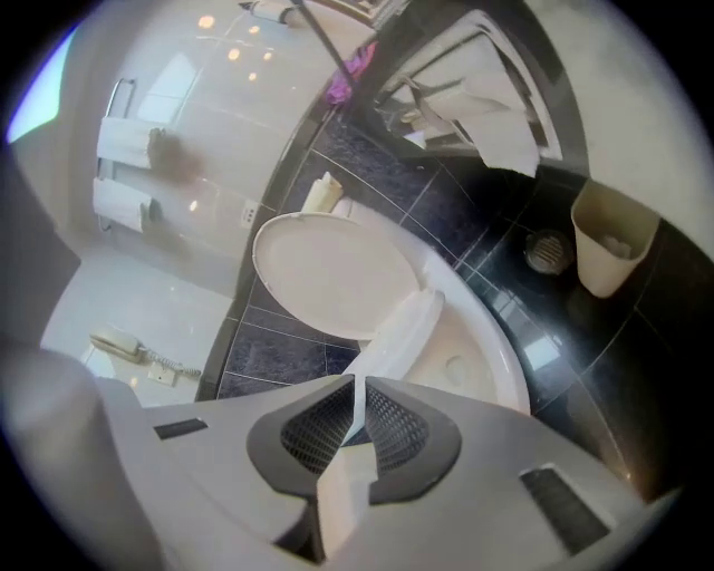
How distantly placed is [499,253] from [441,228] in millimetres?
295

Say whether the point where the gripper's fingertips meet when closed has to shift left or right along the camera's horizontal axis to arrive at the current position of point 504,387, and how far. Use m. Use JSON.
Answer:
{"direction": "right", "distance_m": 0.274}

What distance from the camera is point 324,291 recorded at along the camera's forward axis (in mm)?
470

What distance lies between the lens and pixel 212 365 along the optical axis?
43.7cm

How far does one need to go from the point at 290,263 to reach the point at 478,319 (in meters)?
0.464

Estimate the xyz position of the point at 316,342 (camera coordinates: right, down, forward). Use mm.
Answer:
(-206, 253, 798)

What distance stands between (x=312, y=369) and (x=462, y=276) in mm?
823

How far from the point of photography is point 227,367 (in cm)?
46.7

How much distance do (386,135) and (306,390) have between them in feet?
1.823

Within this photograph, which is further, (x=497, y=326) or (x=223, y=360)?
(x=223, y=360)

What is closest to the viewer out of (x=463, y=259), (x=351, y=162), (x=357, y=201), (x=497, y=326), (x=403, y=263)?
(x=497, y=326)

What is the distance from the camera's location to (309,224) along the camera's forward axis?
0.366m

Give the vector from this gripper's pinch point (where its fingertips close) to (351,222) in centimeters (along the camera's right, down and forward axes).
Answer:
(-0.7, -20.8, 25.5)

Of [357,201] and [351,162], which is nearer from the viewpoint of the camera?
[351,162]

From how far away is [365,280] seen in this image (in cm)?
44.9

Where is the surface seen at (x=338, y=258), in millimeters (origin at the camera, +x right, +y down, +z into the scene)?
(-49, -84, 416)

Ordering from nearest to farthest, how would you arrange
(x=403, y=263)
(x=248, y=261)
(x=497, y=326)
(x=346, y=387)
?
(x=346, y=387)
(x=497, y=326)
(x=403, y=263)
(x=248, y=261)

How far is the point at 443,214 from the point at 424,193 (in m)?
0.132

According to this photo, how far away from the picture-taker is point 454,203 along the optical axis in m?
0.593

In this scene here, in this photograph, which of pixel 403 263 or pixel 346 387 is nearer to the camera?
pixel 346 387

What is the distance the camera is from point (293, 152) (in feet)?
1.321

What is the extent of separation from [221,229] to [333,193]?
1.398 ft

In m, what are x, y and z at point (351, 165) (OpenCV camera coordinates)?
(-0.020, -0.400, 0.462)

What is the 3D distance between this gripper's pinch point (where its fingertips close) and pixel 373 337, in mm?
449

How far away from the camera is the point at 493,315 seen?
0.579 metres

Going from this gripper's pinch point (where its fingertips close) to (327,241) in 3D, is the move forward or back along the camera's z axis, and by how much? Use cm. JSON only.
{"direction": "forward", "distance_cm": 28.5}

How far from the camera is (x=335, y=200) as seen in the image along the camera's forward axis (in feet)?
1.431
